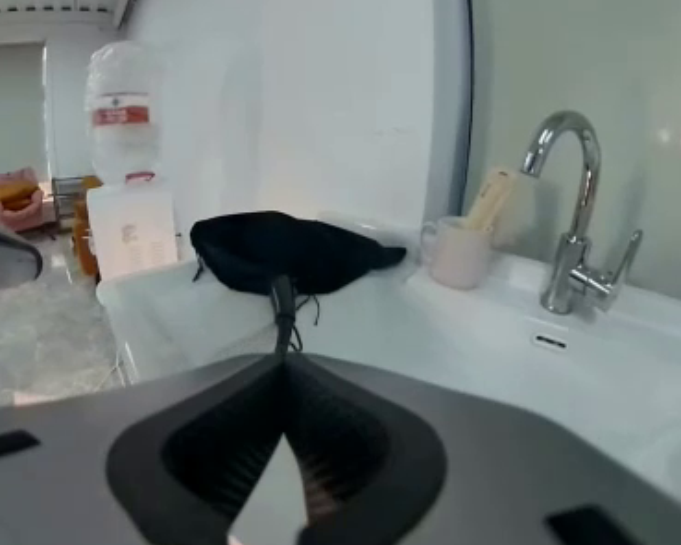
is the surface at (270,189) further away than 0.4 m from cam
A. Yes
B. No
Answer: A
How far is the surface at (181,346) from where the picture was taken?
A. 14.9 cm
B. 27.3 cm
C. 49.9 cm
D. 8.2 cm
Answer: B
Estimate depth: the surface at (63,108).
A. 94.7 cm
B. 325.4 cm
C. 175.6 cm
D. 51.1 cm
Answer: C
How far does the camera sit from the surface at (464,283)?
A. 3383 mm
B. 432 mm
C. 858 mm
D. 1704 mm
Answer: B
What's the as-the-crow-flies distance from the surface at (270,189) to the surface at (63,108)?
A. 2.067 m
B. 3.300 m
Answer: B
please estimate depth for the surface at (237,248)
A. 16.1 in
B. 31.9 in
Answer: A
